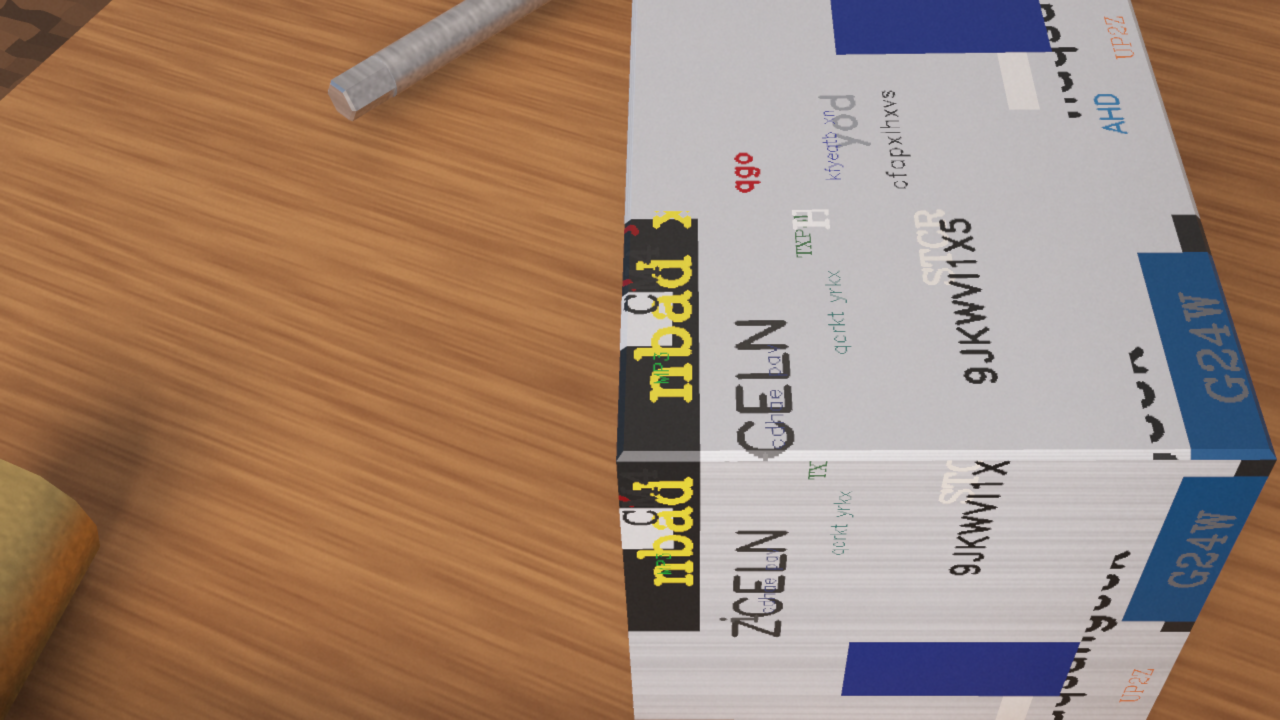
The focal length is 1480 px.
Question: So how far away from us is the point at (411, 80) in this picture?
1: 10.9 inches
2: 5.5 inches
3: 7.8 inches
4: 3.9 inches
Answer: 1: 10.9 inches

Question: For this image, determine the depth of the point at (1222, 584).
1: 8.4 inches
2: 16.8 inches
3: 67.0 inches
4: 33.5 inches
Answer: 1: 8.4 inches

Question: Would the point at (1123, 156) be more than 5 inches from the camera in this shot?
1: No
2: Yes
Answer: 2: Yes

